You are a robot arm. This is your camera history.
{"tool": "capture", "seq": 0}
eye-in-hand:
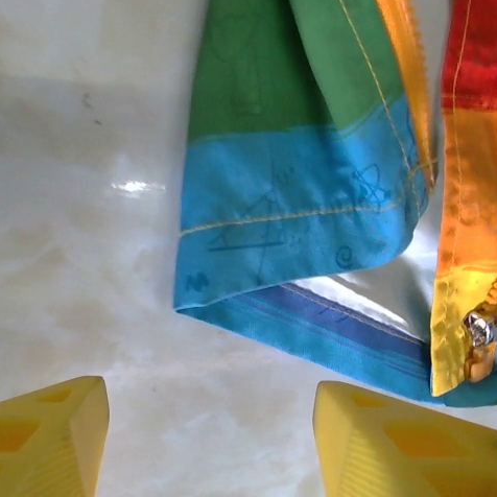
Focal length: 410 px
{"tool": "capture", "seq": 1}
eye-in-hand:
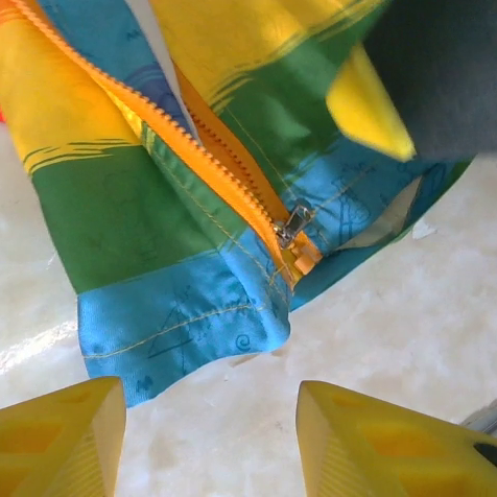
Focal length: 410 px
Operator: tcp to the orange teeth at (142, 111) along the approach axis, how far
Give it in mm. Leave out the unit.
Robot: 88
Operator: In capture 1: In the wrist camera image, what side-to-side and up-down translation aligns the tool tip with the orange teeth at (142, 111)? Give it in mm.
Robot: left by 26, up by 52
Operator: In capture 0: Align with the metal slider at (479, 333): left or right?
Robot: right
